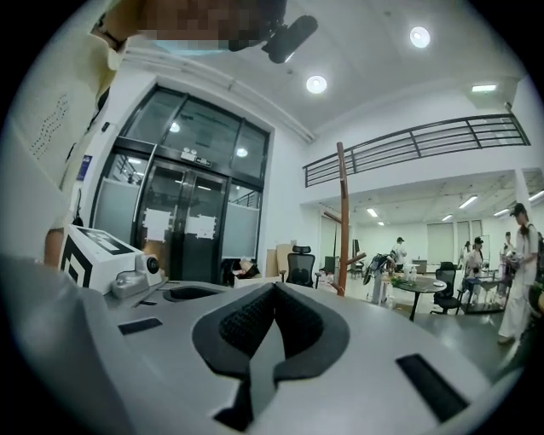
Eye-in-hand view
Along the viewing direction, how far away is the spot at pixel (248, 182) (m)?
3.26 m from the camera.
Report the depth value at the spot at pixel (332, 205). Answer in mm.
Roughly 4469 mm from the viewpoint.
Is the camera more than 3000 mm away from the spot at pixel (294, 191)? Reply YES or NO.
YES
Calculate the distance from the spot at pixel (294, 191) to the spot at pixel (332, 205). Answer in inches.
Looks like 65 in.
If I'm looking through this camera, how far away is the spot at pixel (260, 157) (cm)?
The depth is 375 cm.
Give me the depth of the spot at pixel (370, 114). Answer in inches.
Estimated at 102 in.
